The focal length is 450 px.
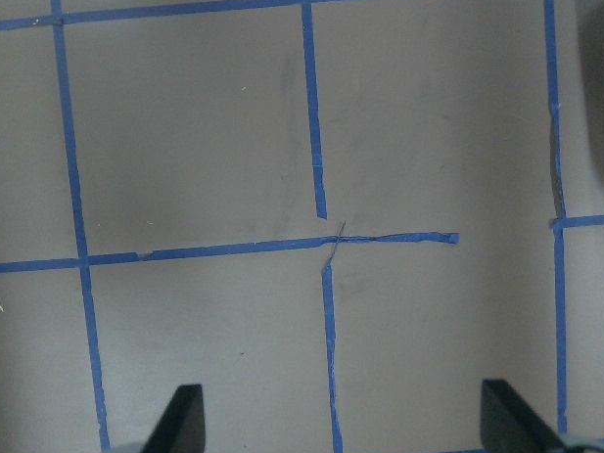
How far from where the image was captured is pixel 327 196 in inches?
17.95

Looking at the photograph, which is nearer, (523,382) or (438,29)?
(438,29)

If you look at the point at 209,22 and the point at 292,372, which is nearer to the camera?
the point at 209,22

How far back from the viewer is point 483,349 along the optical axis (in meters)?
0.469

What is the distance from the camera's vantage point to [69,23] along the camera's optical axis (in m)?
0.441

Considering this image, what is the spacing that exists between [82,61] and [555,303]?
0.533 meters

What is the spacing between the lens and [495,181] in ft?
1.492

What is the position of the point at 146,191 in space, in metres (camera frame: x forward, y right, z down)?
(0.455, -0.155, -0.035)

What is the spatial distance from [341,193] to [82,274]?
0.274 m

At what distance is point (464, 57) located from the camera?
44.5 centimetres

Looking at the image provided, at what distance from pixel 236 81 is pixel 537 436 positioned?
40.6 cm

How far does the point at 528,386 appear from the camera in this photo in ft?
1.551

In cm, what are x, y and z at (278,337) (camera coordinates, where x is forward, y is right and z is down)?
(46.8, -2.4, 11.4)

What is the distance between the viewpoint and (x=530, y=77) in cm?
44.6

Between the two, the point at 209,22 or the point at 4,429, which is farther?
the point at 4,429

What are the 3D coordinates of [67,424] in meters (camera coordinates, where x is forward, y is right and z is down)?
(0.475, -0.246, 0.207)

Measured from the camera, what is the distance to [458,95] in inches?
17.63

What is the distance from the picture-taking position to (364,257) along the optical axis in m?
0.461

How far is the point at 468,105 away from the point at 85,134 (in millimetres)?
379

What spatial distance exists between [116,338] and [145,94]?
248 mm

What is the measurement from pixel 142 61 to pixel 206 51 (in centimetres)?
6.3
